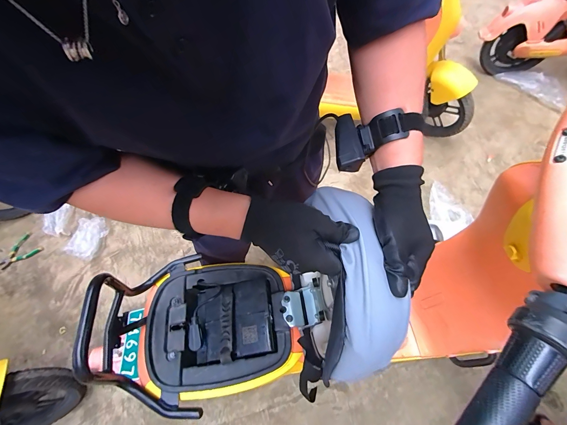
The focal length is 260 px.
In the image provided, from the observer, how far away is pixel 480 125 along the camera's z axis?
1719 mm

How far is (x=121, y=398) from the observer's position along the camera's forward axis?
1.092 m

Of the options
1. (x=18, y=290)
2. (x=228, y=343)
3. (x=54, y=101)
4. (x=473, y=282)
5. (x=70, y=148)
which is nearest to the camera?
(x=54, y=101)

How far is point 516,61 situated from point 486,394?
2292 mm

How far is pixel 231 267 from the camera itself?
0.659 meters

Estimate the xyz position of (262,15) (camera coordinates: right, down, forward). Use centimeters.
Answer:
(-1.4, -13.6, 18.1)

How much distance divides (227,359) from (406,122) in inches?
20.58

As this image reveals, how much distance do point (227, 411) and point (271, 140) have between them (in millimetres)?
1174

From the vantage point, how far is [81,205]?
29.9cm

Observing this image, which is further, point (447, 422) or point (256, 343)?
point (447, 422)

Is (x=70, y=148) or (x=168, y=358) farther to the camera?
(x=168, y=358)

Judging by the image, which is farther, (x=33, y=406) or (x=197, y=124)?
(x=33, y=406)

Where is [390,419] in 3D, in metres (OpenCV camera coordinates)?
(0.419, 0.812, 1.032)

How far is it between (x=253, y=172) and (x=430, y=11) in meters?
0.276

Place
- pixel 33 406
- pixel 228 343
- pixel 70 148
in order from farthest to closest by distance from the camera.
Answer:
pixel 33 406 > pixel 228 343 > pixel 70 148

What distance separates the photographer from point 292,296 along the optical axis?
61.9 cm

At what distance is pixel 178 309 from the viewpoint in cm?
60.9

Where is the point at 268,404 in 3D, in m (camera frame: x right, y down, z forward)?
(-0.058, 0.763, 1.048)

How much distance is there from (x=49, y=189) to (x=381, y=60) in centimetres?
37.8

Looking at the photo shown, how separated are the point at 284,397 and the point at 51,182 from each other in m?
1.126

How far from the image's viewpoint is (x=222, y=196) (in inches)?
11.55

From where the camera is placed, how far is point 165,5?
15.2 cm

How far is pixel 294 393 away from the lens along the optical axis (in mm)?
1041
